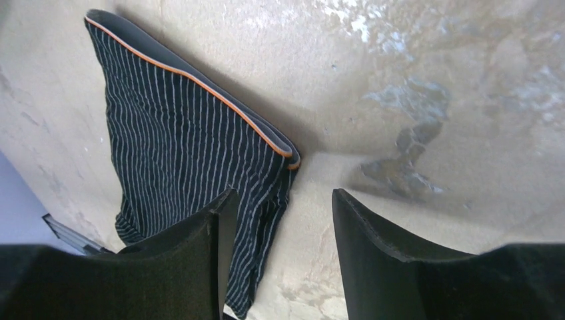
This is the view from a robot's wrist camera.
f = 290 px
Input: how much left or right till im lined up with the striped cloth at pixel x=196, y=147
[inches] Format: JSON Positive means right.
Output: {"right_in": -2.3}
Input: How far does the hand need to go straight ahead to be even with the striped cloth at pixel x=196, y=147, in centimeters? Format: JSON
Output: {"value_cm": 4.7}
